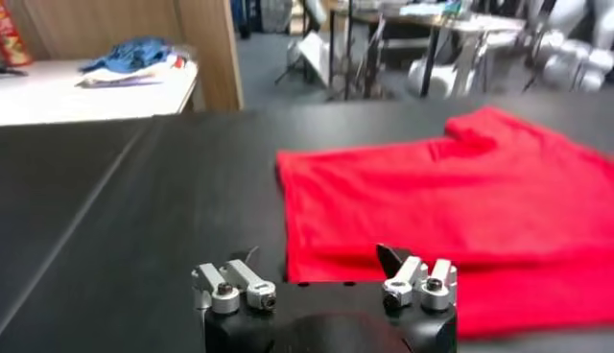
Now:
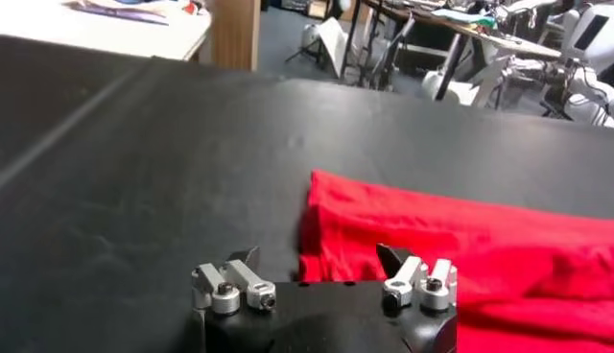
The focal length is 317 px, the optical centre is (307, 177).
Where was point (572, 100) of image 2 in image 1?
[548, 63]
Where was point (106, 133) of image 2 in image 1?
[132, 184]
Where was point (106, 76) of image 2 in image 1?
[122, 139]
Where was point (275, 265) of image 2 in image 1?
[266, 252]
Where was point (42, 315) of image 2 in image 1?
[120, 305]
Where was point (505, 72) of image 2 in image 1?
[478, 53]
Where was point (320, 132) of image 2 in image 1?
[296, 150]
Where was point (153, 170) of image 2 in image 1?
[171, 204]
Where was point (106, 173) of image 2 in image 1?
[138, 212]
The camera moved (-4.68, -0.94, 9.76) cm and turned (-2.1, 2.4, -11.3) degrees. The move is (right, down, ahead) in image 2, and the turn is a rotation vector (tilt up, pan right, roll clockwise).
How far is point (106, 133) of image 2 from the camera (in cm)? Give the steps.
In image 1: (132, 184)
Lens distortion: small
Corrected for the turn = (132, 184) rotated by (2.1, -2.4, 11.3) degrees = (117, 136)
Disparity in x = 117 - 106 = 11 px
Pixels from centre = 117 - 307 = -190 px
Depth = (focal length · move right - pixels from centre · move ahead) / disparity = (317 · (-4.68) - (-190) · 9.76) / 11 = (-1483.56 - (-1854.4)) / 11 = 370.84 / 11 = 33.7 cm
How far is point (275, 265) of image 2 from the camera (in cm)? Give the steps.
In image 1: (266, 252)
Lens distortion: small
Corrected for the turn = (266, 252) rotated by (2.1, -2.4, 11.3) degrees = (240, 230)
Disparity in x = 240 - 275 = -35 px
Pixels from centre = 240 - 307 = -67 px
Depth = (focal length · move right - pixels from centre · move ahead) / disparity = (317 · (-4.68) - (-67) · 9.76) / (-35) = (-1483.56 - (-653.92)) / (-35) = -829.64 / (-35) = 23.7 cm
